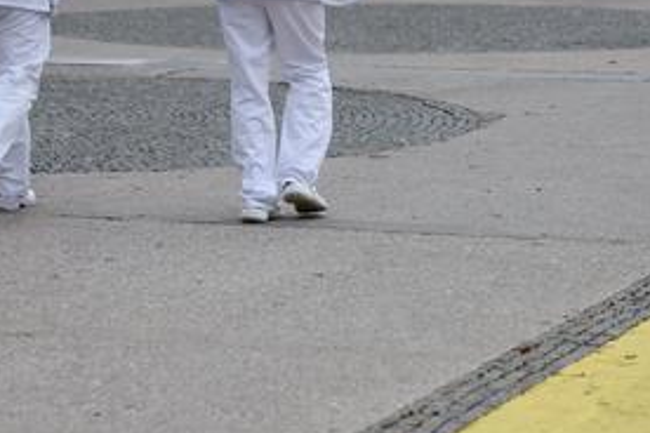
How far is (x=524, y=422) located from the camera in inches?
265

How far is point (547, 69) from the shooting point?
1571 cm

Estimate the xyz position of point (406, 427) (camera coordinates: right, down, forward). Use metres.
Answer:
(0.20, 0.51, 6.67)

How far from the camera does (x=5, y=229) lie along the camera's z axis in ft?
32.4

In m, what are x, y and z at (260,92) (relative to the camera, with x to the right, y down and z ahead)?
(-0.23, -0.45, 10.04)

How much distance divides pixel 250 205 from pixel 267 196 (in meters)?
0.07

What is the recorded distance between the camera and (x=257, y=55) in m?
10.0

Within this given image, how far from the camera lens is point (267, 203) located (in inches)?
392

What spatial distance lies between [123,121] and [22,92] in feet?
10.2

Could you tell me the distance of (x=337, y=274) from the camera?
29.1 feet

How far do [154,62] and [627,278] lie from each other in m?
7.94

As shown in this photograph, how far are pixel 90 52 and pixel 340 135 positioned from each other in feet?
15.7

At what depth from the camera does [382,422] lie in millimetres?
6709

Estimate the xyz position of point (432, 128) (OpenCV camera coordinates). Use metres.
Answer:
(0.50, -0.41, 12.89)

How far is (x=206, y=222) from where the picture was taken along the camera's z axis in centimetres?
999

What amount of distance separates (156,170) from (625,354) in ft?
13.7

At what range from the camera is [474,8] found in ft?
68.6
